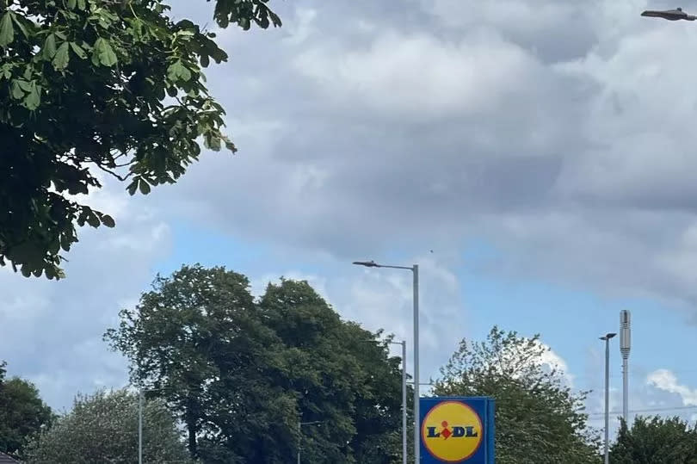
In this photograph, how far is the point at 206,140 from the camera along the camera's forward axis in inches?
468

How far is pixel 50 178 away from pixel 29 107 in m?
1.48

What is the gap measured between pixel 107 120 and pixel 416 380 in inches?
1148

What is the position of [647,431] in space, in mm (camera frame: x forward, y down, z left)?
(51031, 7831, -11729)

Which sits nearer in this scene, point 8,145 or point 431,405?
point 8,145

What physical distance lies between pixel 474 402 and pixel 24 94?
29321mm

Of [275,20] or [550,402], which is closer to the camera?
[275,20]

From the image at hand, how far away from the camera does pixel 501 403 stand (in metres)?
56.5

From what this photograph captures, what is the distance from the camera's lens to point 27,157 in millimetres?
11258

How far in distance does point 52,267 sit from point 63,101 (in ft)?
6.06

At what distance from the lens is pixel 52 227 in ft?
38.7

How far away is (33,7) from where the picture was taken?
11062mm

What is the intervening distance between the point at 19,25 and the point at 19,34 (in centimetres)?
12

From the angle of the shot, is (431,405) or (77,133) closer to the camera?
(77,133)

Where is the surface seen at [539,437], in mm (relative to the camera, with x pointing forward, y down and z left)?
(55375, 8753, -8149)

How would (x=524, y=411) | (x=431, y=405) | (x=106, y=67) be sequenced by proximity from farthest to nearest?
(x=524, y=411) → (x=431, y=405) → (x=106, y=67)

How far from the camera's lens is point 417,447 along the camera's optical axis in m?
37.2

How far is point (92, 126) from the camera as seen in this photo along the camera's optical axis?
11.5 m

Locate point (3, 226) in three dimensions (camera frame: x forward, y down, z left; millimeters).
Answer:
(11391, -45, 3025)

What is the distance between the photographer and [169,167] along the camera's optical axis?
1194cm

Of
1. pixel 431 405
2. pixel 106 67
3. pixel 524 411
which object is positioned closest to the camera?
pixel 106 67

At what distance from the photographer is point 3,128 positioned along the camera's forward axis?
1096cm

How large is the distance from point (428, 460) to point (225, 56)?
28.5 metres
